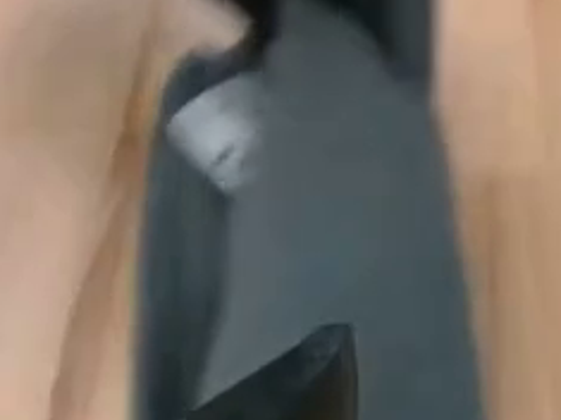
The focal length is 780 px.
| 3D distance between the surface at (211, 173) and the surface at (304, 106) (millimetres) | 36 |
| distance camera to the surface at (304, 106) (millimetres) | 240 |
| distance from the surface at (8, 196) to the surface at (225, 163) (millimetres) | 64 |
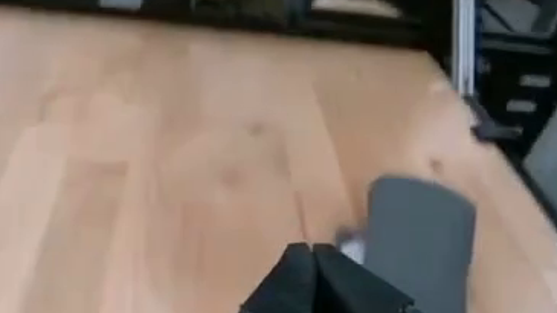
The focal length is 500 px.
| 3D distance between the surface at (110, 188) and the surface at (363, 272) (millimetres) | 335 |
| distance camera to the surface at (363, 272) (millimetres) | 89 |
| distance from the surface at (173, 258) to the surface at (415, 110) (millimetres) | 344 |
